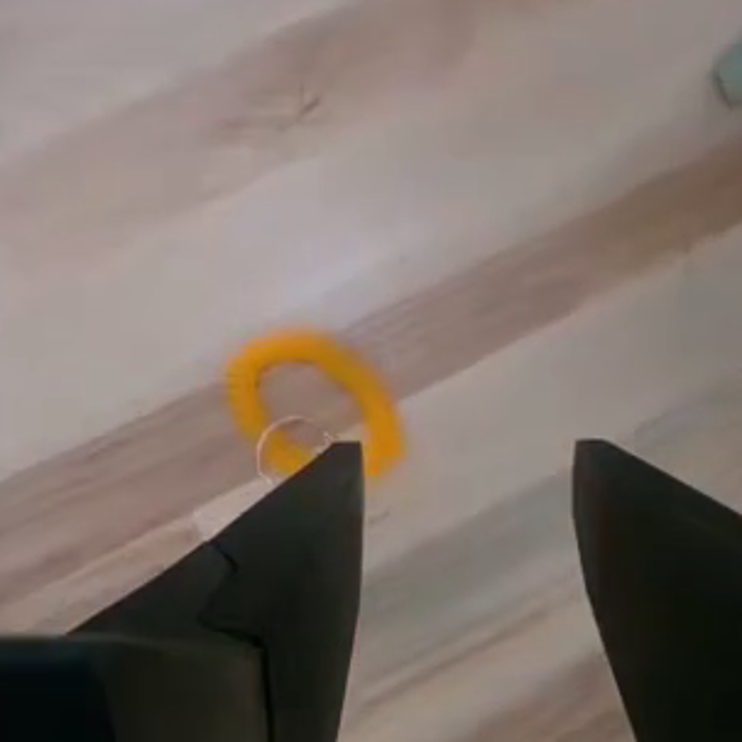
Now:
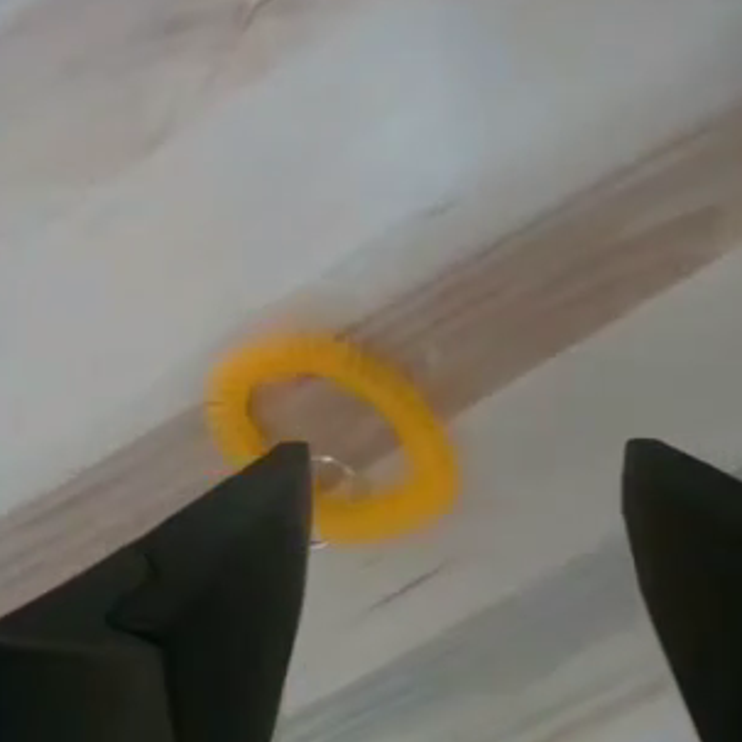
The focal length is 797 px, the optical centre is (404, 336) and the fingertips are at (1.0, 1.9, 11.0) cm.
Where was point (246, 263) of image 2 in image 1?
[265, 284]
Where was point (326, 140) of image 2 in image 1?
[330, 208]
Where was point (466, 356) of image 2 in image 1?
[414, 359]
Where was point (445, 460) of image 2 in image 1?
[398, 431]
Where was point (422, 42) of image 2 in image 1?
[399, 154]
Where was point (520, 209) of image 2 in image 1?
[455, 264]
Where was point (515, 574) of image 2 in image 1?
[446, 519]
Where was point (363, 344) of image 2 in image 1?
[343, 345]
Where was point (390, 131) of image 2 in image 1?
[373, 206]
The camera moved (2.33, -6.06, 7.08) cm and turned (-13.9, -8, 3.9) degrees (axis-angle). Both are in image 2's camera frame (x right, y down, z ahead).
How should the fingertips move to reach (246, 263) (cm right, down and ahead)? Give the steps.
Same point in image 1: (265, 284)
Lens distortion: small
Without the rotation = (265, 284) rotated by (13.9, 8, -3.9) degrees = (364, 91)
Parallax in y = 91 - 263 = -172 px
Pixels from centre = 91 - 336 = -245 px
Depth = (focal length * move down - pixels from centre * move ahead) / parallax = (797 * (-6.06) - (-245) * 7.08) / (-172) = (-4829.82 - (-1734.6)) / (-172) = -3095.22 / (-172) = 18.0 cm
Right of the camera = (x - centre x) * depth / focal length = (246 - 404) * 18.0 / 797 = -3.6 cm
Down from the camera = (y - centre y) * depth / focal length = (263 - 336) * 18.0 / 797 = -1.6 cm
Offset = (right, down, depth) - fingertips = (-3.6, -1.6, 18.0) - (1.0, 1.9, 11.0) = (-4.6, -3.5, 7.0) cm
Between the fingers? no
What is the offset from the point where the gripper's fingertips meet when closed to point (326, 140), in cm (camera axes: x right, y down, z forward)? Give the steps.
Same point in image 1: (330, 208)
Lens distortion: small
Without the rotation = (330, 208) rotated by (13.9, 8, -3.9) degrees = (425, 0)
Parallax in y = 0 - 140 = -140 px
Pixels from centre = 0 - 336 = -336 px
Depth = (focal length * move down - pixels from centre * move ahead) / parallax = (797 * (-6.06) - (-336) * 7.08) / (-140) = (-4829.82 - (-2378.88)) / (-140) = -2450.94 / (-140) = 17.5 cm
Right of the camera = (x - centre x) * depth / focal length = (326 - 404) * 17.5 / 797 = -1.7 cm
Down from the camera = (y - centre y) * depth / focal length = (140 - 336) * 17.5 / 797 = -4.3 cm
Offset = (right, down, depth) - fingertips = (-1.7, -4.3, 17.5) - (1.0, 1.9, 11.0) = (-2.7, -6.2, 6.5) cm
Between the fingers? no
